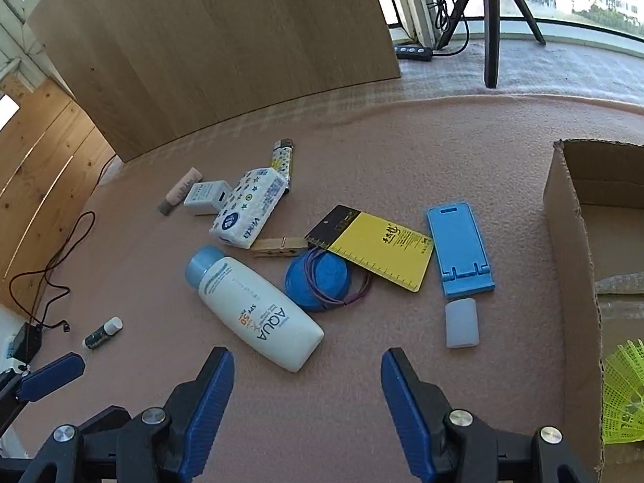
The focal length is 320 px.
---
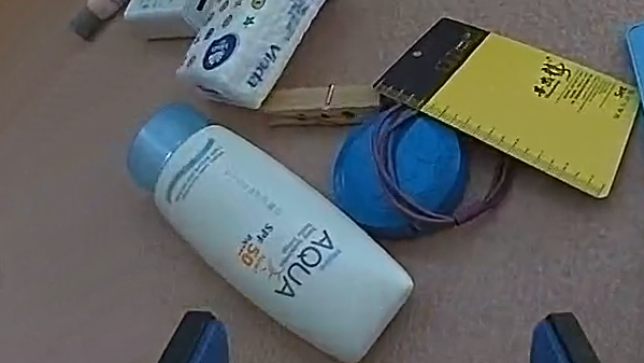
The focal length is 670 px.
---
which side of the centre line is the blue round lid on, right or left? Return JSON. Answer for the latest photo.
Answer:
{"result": "left"}
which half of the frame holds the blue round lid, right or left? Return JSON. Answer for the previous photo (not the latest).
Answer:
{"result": "left"}
